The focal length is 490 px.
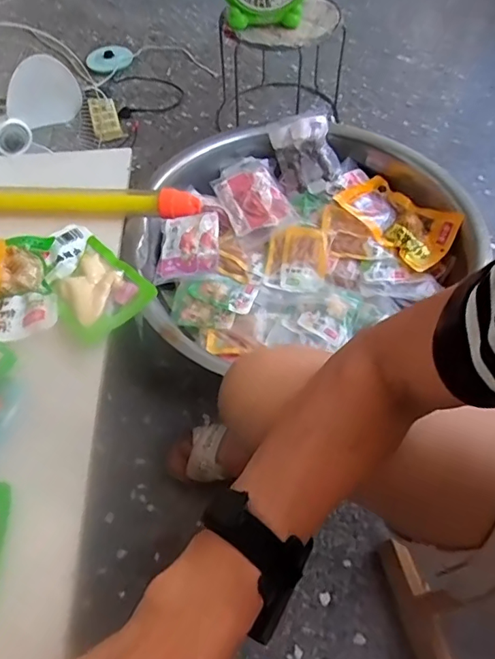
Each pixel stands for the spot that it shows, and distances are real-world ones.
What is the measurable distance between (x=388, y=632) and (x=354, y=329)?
434 millimetres

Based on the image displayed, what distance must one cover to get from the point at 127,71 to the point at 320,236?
95.6 cm

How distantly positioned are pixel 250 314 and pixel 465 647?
55.8 centimetres

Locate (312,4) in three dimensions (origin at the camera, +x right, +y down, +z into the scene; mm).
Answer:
(164, -808, 1142)

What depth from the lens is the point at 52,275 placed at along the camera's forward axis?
17.97 inches

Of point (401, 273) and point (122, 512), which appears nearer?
point (122, 512)

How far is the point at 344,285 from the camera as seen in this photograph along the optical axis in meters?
0.95

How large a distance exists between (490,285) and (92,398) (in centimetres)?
31.2

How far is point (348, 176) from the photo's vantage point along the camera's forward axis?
1045mm

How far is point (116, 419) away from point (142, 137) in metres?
0.83

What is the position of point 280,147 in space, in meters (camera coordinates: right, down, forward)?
(0.073, -0.405, 1.049)

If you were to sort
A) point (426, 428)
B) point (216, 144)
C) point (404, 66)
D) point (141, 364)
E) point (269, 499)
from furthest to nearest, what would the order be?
point (404, 66), point (216, 144), point (141, 364), point (426, 428), point (269, 499)

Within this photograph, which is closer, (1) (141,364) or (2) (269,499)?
(2) (269,499)

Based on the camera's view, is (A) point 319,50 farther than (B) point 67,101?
Yes

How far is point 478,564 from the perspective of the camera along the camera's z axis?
41.1 centimetres

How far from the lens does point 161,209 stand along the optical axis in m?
0.48

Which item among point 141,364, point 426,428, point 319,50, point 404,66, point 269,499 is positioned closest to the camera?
point 269,499

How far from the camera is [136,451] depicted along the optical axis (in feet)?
2.85

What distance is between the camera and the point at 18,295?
435mm

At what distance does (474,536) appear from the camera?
1.336 feet

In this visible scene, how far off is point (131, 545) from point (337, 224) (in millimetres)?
692

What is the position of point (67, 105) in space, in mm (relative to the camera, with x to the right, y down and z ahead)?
(-381, -476, 965)

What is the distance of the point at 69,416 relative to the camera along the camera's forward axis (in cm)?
41.1
